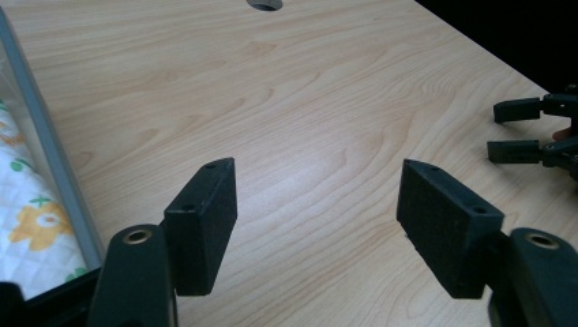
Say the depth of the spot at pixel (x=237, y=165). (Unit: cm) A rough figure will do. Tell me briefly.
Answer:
Along the camera's viewing axis, the spot at pixel (x=237, y=165) is 24cm out.
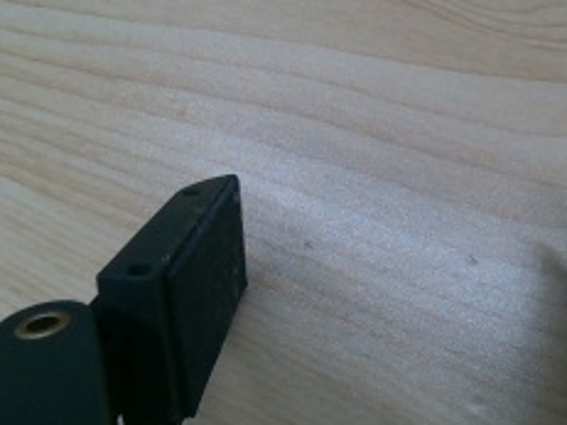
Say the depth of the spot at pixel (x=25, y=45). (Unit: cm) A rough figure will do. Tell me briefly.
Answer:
Along the camera's viewing axis, the spot at pixel (x=25, y=45) is 15cm out.
